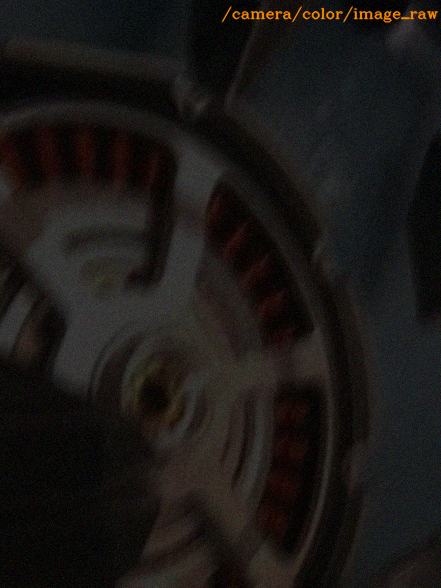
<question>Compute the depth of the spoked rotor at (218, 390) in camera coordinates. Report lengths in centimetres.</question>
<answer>Around 11.9 cm</answer>
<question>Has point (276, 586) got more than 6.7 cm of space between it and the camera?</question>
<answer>Yes</answer>
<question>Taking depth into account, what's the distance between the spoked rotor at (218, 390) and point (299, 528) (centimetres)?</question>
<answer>Around 2.7 cm</answer>
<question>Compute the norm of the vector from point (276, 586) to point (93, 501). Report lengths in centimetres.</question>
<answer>Around 5.0 cm</answer>
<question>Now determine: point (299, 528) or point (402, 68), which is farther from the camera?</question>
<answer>Point (402, 68)</answer>
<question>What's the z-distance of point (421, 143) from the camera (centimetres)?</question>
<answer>Around 22.4 cm</answer>
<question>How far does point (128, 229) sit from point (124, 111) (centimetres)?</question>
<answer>Around 1.6 cm</answer>
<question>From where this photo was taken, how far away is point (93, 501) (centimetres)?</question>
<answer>Around 8.2 cm</answer>
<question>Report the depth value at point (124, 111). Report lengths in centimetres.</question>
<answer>Around 11.9 cm</answer>
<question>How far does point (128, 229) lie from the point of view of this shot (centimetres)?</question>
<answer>Around 12.0 cm</answer>
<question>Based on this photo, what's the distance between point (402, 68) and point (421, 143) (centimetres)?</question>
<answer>Around 2.0 cm</answer>
